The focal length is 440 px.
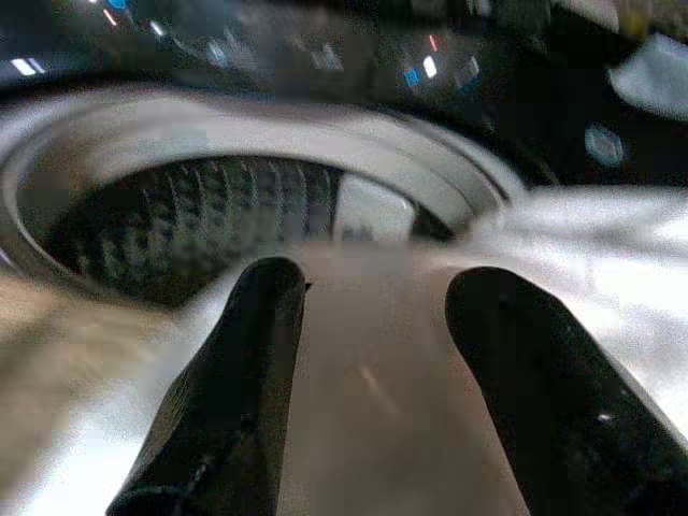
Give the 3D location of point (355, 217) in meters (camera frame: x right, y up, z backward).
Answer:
(0.015, 0.046, -0.583)

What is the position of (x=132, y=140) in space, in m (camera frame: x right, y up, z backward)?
(-0.211, 0.112, -0.433)

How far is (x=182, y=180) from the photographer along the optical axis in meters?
0.52

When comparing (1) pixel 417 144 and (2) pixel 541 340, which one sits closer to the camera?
(2) pixel 541 340

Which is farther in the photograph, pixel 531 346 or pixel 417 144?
pixel 417 144

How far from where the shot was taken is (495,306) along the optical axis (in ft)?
0.27

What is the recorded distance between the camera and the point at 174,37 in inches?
14.60

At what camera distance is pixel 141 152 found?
446mm

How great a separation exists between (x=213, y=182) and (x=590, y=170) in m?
0.42

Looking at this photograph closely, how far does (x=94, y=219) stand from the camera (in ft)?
1.41

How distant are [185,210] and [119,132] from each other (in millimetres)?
145

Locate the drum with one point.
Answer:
(205,226)

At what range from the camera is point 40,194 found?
1.156ft

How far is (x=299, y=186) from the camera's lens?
0.58 m

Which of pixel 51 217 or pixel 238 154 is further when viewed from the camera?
pixel 238 154

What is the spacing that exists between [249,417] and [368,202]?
0.51m

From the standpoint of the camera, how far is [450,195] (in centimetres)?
48.3

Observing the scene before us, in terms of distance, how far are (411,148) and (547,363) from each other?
0.44 m
